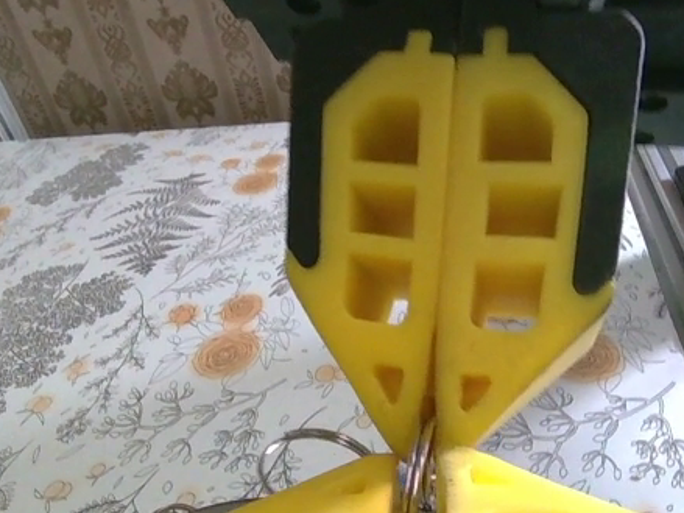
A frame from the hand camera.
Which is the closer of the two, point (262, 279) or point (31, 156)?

Weighing point (262, 279) against point (31, 156) for camera distance, the nearer is point (262, 279).

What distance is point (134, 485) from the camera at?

The camera is separated from point (134, 485) by 29.8 centimetres.

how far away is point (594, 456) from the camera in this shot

Looking through the camera, point (594, 456) is about 26.1 centimetres away.

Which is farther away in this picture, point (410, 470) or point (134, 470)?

Comparing point (410, 470) with point (134, 470), the object at greater depth is point (134, 470).

